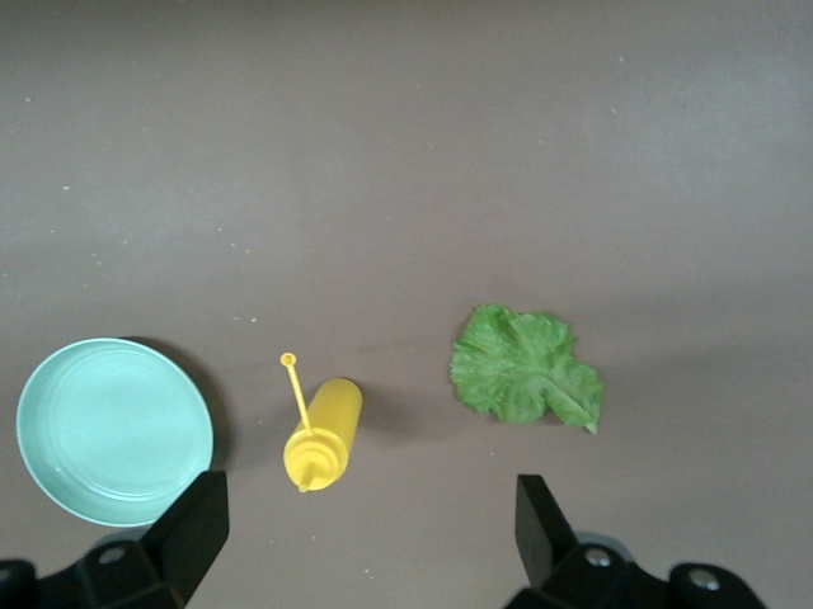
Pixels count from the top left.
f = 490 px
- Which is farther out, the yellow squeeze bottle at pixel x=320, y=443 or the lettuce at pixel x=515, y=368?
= lettuce
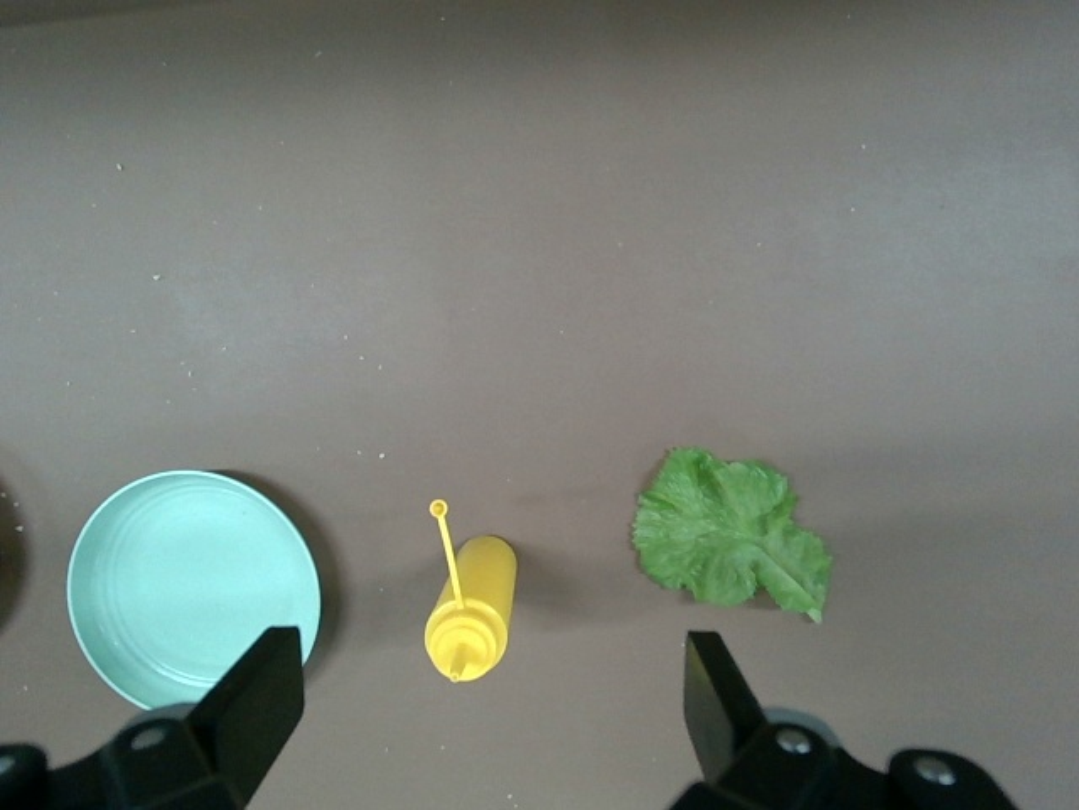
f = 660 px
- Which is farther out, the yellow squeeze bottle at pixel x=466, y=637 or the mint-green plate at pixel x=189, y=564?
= mint-green plate
